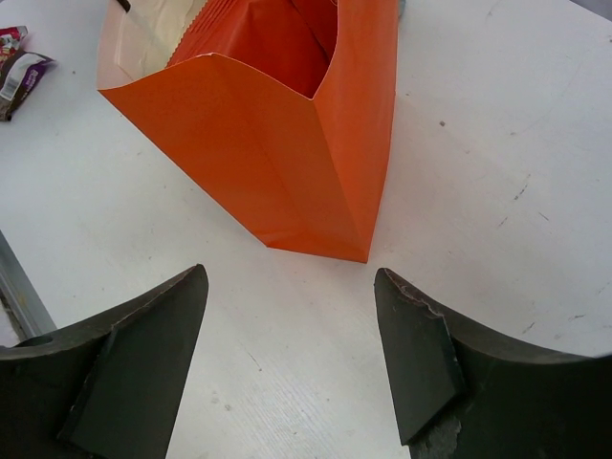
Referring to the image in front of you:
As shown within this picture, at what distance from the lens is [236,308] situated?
1.309 ft

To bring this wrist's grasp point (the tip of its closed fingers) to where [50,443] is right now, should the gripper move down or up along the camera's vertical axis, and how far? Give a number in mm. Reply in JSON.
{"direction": "down", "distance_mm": 19}

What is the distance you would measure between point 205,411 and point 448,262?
0.286m

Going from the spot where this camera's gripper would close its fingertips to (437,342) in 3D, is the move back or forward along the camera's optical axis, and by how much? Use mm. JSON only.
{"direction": "back", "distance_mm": 68}

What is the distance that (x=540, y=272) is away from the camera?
1.162 ft

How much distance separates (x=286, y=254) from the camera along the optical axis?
406mm

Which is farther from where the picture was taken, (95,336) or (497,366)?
(95,336)

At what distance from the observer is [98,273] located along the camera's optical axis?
1.453 feet

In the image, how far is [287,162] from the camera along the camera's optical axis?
205mm

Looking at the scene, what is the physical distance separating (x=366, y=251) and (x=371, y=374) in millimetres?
116

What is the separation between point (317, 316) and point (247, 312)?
0.076 m

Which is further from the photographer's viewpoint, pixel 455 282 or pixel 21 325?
pixel 21 325

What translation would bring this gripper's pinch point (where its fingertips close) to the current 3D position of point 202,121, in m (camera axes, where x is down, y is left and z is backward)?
(-0.073, 0.045, -0.035)

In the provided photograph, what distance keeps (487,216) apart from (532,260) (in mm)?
59

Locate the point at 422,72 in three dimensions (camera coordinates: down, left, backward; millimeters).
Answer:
(-194, -138, -444)

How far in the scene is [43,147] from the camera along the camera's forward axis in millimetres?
521

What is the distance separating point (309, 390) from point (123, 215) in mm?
305

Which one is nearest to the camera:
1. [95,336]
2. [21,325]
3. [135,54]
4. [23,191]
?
[95,336]

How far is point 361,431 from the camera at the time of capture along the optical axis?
34.2 cm

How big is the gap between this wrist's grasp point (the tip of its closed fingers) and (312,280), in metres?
0.246

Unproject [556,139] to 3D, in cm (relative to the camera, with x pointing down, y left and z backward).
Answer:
(-10.1, -26.3, -39.0)

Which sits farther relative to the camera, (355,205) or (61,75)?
(61,75)

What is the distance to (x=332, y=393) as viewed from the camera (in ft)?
1.170

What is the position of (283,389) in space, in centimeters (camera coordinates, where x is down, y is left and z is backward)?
(15.1, 2.2, -36.6)

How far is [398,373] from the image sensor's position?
115mm

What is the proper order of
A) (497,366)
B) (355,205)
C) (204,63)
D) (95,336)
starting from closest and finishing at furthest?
1. (497,366)
2. (95,336)
3. (204,63)
4. (355,205)

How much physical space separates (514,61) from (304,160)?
367 mm
